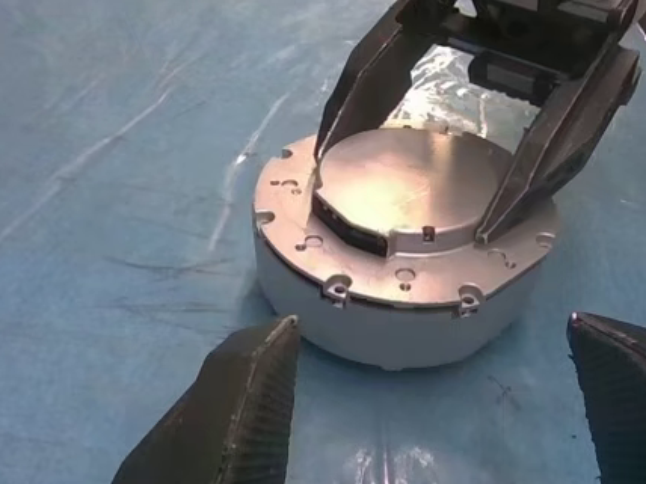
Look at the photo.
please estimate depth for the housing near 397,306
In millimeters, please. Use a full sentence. In camera coordinates, the housing near 397,306 has a depth of 159 mm.
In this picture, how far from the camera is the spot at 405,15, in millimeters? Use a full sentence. The spot at 405,15 is at a depth of 212 mm.
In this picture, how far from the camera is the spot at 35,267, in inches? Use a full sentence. The distance from the camera to the spot at 35,267 is 8.4 in.
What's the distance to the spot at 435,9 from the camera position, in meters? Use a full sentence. The spot at 435,9 appears at a camera distance of 0.214 m.
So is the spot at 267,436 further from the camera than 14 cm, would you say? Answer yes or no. No.
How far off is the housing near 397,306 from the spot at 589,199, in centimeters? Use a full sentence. Between the spot at 589,199 and the housing near 397,306, the distance is 13.9 cm.
